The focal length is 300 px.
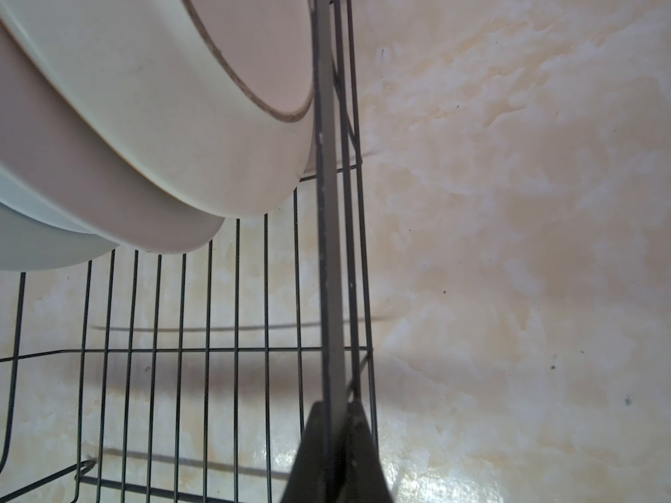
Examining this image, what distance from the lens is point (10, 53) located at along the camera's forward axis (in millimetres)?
66

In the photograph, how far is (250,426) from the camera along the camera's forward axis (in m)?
0.23

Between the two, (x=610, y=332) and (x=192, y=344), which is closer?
(x=610, y=332)

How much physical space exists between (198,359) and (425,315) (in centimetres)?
19.2

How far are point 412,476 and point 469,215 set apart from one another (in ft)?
0.55

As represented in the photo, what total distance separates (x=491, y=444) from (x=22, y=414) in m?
0.45

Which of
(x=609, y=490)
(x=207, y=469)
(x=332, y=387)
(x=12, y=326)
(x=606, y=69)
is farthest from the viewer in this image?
(x=12, y=326)

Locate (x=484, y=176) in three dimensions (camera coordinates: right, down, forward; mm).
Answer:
(103, -49, 207)

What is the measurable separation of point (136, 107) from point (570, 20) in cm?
26.9

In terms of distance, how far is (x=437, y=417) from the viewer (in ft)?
0.65

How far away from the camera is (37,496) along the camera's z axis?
0.29 meters

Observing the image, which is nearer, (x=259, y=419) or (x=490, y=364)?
(x=490, y=364)

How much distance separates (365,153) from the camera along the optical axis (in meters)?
0.24

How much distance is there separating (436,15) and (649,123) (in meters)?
0.16

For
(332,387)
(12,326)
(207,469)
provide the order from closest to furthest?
(332,387), (207,469), (12,326)

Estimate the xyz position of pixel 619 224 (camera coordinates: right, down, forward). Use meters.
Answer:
(0.169, -0.015, 0.179)

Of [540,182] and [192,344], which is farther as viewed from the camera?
[192,344]

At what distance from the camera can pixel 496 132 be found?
0.684ft

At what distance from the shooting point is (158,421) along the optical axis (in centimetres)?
26.1

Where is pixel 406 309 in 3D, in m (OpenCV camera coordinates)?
(0.050, 0.038, 0.212)

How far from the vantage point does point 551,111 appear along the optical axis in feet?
0.66

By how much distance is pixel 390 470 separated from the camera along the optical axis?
0.20 meters

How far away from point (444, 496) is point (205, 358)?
0.651 ft
